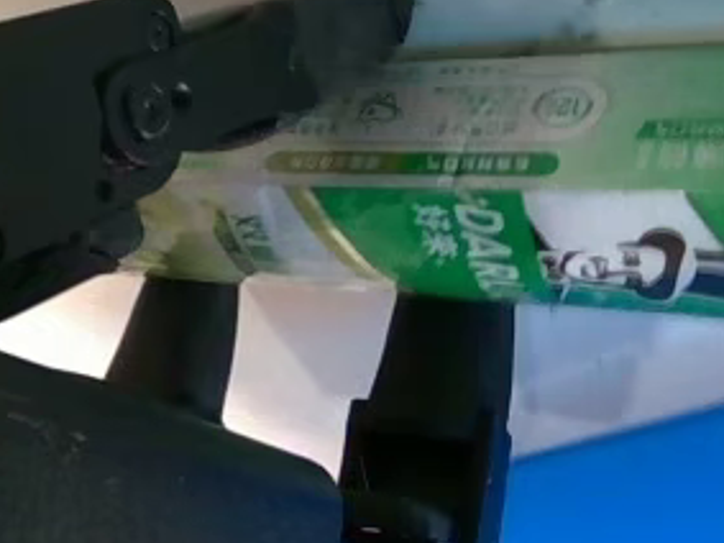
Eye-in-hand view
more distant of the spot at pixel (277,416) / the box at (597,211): the spot at pixel (277,416)
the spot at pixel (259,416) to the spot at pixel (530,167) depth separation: 16cm
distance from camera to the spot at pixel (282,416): 28cm
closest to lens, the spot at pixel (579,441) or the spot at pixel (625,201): the spot at pixel (625,201)
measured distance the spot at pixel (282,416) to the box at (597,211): 17cm
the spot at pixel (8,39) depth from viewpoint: 8cm
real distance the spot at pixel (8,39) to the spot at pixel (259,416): 21cm
